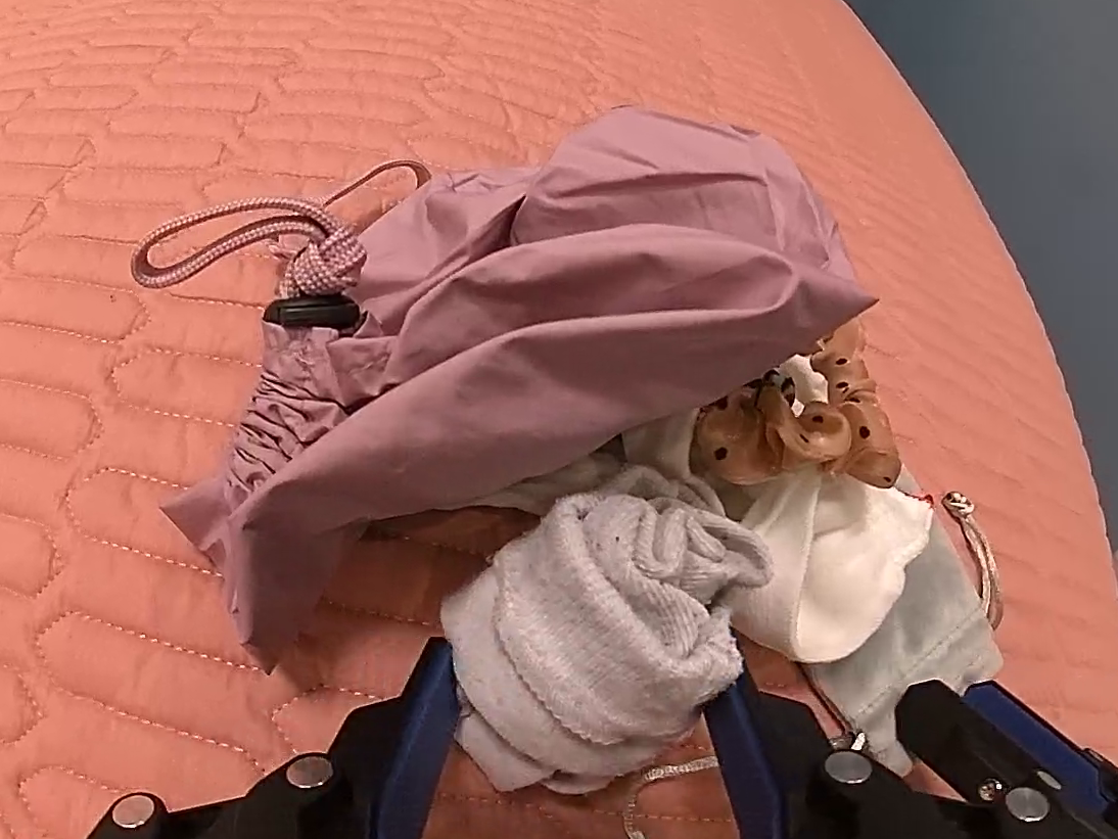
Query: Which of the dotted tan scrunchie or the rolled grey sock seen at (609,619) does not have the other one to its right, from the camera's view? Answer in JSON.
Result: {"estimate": "the dotted tan scrunchie"}
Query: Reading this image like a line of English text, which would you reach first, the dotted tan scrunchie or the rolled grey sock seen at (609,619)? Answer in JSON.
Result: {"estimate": "the rolled grey sock"}
